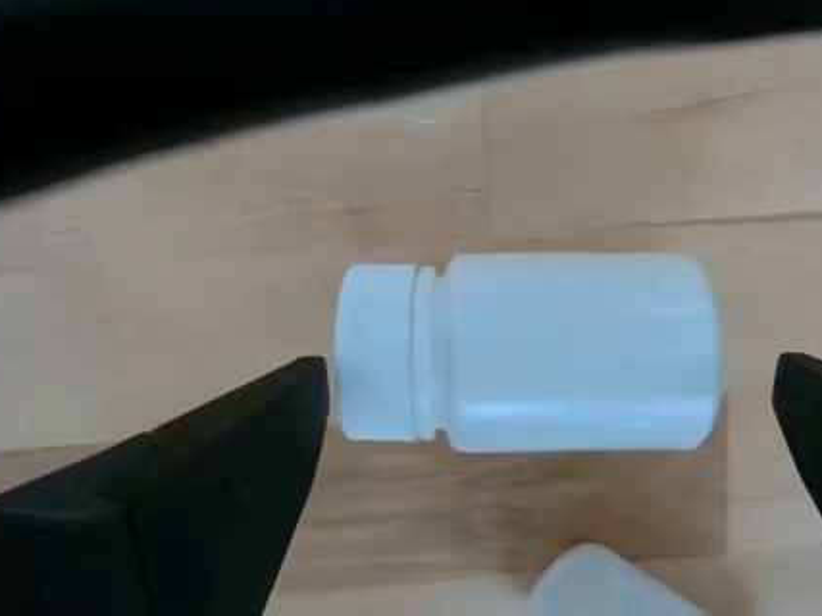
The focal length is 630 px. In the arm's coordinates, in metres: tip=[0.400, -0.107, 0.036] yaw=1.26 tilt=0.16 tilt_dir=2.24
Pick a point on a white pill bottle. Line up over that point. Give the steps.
White pill bottle: pixel (526, 351)
Going straight down, the gripper lands at: (555, 375)
Offset right in the image ≈ -0.005 m
Offset up in the image ≈ 0.004 m
Image right, in the arm's axes = (cos(yaw), sin(yaw)) = (cos(1.26), sin(1.26)) = (0.306, 0.952)
Image up, in the arm's axes = (-sin(yaw), cos(yaw)) = (-0.952, 0.306)
Move = offset right * image right + offset up * image up = -0.005 * (0.306, 0.952) + 0.004 * (-0.952, 0.306) = (-0.005, -0.004) m
New position = tip + move = (0.400, -0.107) + (-0.005, -0.004) = (0.395, -0.111) m
Distance to move = sqrt((-0.005)^2 + (-0.004)^2) = 0.006 m
Lined up before moving (within 0.02 m)? 0.006 < 0.02, so yes
